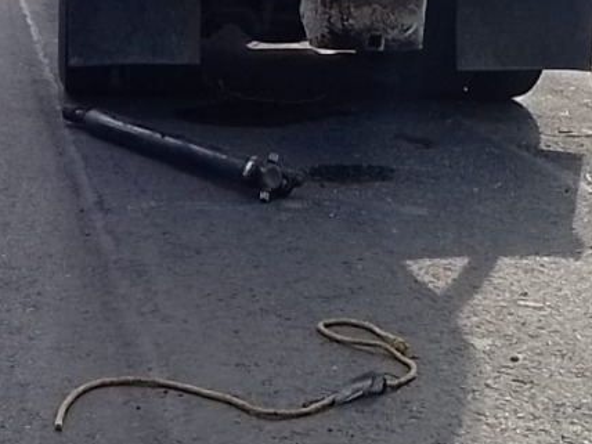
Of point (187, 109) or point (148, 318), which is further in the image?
point (187, 109)

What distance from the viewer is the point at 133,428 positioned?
388 cm

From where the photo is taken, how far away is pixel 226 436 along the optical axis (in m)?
3.86

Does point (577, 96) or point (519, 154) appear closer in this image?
point (519, 154)

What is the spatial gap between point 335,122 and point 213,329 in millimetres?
3390

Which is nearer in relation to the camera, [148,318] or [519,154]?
[148,318]

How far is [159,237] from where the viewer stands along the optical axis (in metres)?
5.63

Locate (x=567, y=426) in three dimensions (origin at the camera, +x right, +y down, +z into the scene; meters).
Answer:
(0.74, 0.56, 4.07)

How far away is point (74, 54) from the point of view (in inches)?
295

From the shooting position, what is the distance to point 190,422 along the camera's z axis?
12.9ft

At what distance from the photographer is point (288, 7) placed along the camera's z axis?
27.1ft

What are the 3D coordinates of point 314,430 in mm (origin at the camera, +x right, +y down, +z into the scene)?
(46, 577, 3951)

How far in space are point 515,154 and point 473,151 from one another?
7.9 inches

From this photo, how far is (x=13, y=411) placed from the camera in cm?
392

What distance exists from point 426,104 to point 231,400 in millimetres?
4679

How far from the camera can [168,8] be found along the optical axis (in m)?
7.54

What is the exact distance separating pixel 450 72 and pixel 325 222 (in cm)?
281

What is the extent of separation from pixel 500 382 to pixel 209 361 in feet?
2.85

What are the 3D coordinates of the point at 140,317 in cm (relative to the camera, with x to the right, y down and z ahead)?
(-52, 32, 471)

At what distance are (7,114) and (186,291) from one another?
330 centimetres

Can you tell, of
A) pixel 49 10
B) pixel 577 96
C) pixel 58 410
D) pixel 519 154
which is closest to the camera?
pixel 58 410

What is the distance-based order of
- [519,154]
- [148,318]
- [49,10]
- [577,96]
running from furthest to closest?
[49,10], [577,96], [519,154], [148,318]

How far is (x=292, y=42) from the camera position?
9.07 metres
